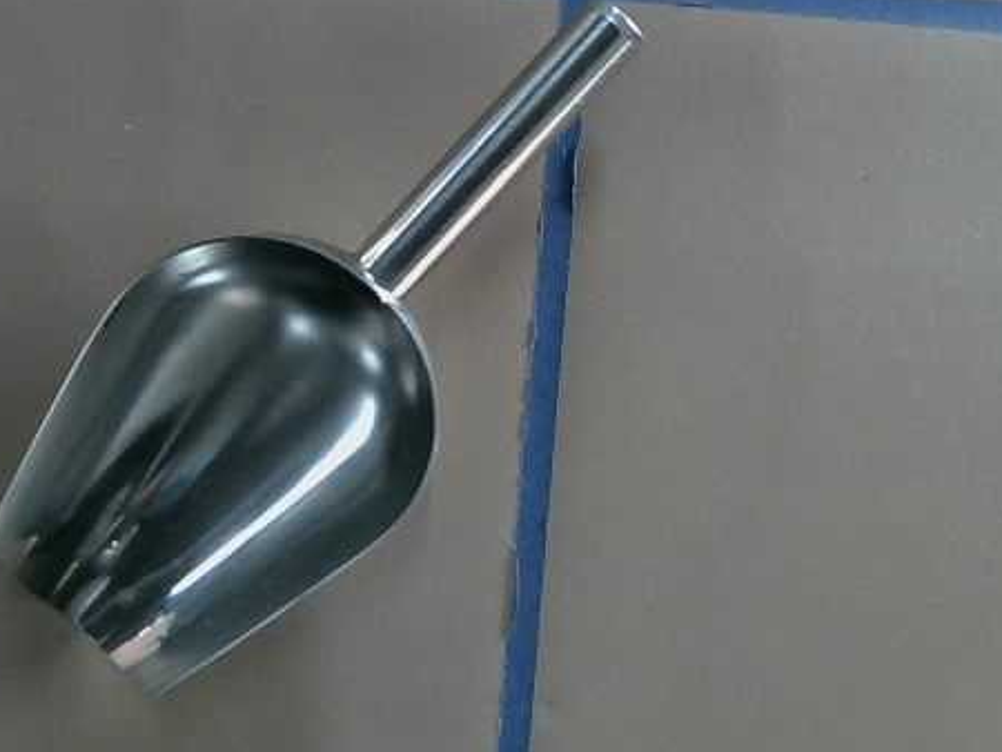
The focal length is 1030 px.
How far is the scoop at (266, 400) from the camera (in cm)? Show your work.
Real size ≈ 23.4 cm
Opposite edges: (58, 609), (637, 30)
Size in pixels = √((637 − 58)² + (609 − 30)²) = 819 px
Distance = focal length × real size / size in pixels = 1030 × 23.4 / 819 = 29.4 cm
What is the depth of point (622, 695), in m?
0.324
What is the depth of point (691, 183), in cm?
31.9
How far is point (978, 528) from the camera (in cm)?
32.6
